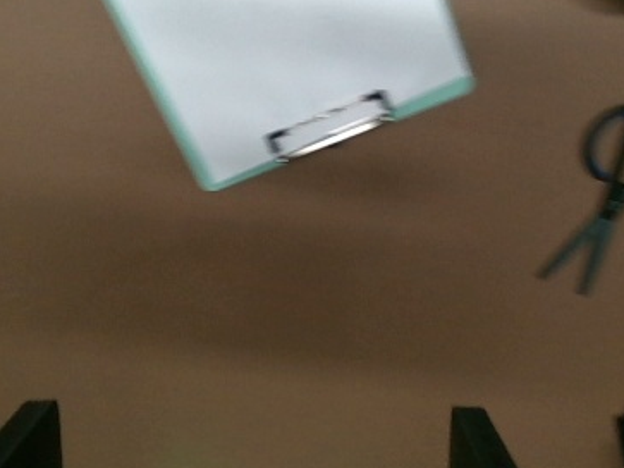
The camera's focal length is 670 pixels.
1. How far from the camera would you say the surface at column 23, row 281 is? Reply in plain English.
It's 572 mm away.
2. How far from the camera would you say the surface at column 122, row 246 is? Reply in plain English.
It's 556 mm away.
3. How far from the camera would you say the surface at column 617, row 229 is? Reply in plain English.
It's 540 mm away.
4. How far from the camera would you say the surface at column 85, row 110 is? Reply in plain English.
It's 503 mm away.
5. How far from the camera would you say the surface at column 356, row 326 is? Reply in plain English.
It's 586 mm away.
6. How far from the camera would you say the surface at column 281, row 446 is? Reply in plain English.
It's 648 mm away.
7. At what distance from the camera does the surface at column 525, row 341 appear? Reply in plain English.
About 590 mm.
